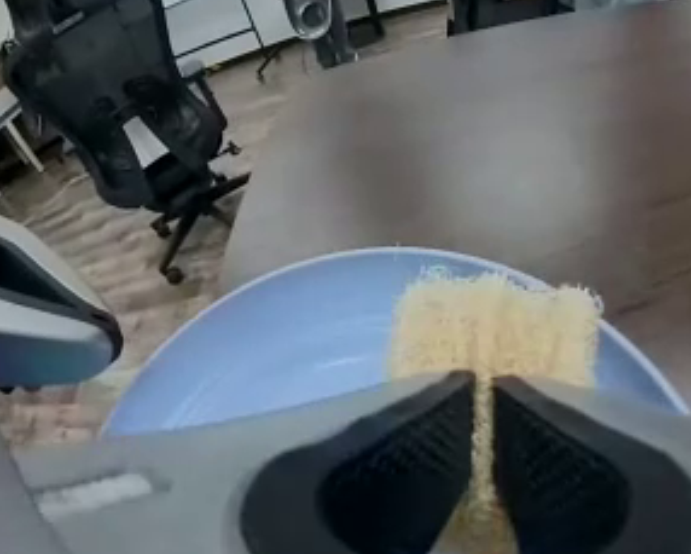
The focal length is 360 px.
<question>If you measured straight from the surface at x=523, y=400 to the surface at x=576, y=339 with a ruler, what would you get?
1) 61 millimetres
2) 34 millimetres</question>
<answer>2</answer>
<question>Estimate, in the real 3D scene, the distance from the surface at x=443, y=177 to the surface at x=177, y=315.
1) 1500 millimetres
2) 2745 millimetres
3) 5021 millimetres</question>
<answer>1</answer>
<question>How much distance separates the camera from the surface at x=576, y=339?
1) 66 millimetres
2) 104 millimetres</question>
<answer>2</answer>
<question>How much farther from the camera is the surface at x=194, y=112 than the surface at x=387, y=226?
1) 514 millimetres
2) 1054 millimetres</question>
<answer>2</answer>
<question>I need to know: is the surface at x=378, y=39 nearer the camera than the surface at x=177, y=315 is?
1) No
2) Yes</question>
<answer>1</answer>
